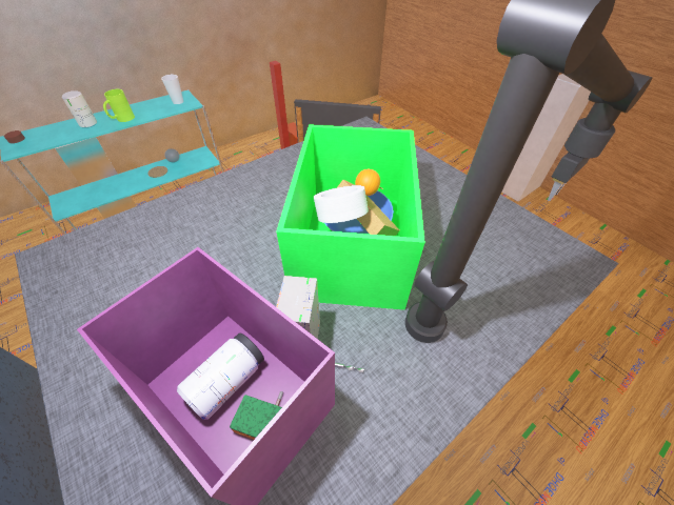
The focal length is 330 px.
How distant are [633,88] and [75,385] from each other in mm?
1151

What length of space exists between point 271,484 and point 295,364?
0.593 ft

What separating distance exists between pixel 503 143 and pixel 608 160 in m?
2.352

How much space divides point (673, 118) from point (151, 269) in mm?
2555

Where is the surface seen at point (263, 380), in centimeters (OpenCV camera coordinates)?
(-13.9, 24.3, 63.6)

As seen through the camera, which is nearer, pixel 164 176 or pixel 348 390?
pixel 348 390

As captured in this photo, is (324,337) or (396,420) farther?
(324,337)

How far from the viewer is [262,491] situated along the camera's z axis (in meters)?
0.501

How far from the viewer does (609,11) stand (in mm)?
290

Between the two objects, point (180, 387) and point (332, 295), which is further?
point (332, 295)

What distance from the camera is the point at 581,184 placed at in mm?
2296

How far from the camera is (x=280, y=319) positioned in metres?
0.494

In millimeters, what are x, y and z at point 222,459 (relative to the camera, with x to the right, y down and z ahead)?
(-188, 340, 551)

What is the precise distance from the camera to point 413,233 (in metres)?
0.642

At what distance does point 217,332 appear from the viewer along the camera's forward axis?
0.700 meters

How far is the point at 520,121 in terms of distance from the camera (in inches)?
13.88

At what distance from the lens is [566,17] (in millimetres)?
277
